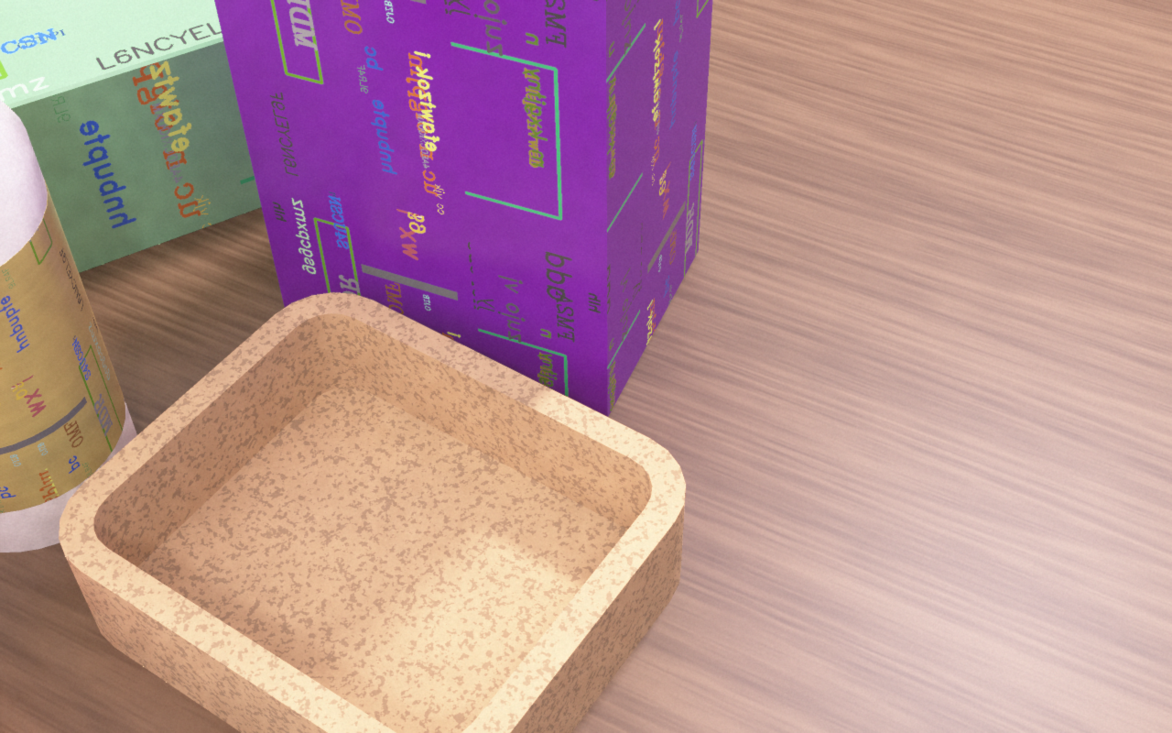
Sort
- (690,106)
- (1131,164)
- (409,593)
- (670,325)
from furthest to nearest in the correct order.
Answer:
(1131,164) > (670,325) > (690,106) > (409,593)

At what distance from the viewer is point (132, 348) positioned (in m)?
0.392

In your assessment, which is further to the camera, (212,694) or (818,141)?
(818,141)

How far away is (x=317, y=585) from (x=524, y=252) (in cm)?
8.9

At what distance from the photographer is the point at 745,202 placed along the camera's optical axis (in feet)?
1.406

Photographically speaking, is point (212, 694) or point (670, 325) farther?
point (670, 325)

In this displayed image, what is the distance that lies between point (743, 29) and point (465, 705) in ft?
0.861

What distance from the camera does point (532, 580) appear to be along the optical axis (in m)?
0.337

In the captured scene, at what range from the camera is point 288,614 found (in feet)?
1.087

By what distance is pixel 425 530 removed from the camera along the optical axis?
1.137ft

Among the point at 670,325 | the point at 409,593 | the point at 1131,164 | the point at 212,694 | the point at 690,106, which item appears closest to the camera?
the point at 212,694

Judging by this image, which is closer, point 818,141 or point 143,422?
point 143,422

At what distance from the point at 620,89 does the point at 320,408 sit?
12.0 centimetres

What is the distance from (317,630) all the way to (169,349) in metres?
0.103

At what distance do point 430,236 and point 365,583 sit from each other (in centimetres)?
8.2

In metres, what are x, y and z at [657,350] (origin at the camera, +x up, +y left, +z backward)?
(0.004, -0.019, -0.389)

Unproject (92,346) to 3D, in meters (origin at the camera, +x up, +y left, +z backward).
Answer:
(0.004, 0.111, -0.332)

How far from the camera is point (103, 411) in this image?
0.341 meters

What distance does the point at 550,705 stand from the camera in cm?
29.5

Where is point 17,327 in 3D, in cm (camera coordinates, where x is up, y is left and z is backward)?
(0.8, 11.7, -30.5)

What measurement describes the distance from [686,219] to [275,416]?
11.8 cm

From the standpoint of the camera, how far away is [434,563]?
0.340 meters

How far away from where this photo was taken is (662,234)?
372 mm
